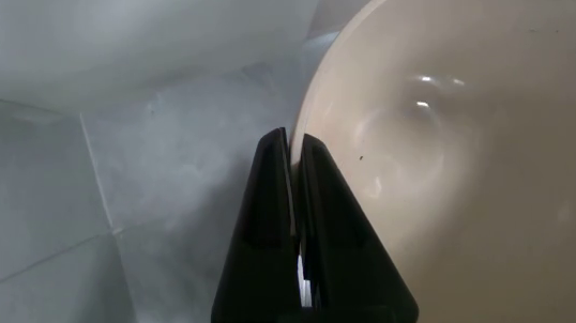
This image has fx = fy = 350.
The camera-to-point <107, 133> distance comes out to 65cm.
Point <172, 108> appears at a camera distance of 67cm.
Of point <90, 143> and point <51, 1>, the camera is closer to point <51, 1>.
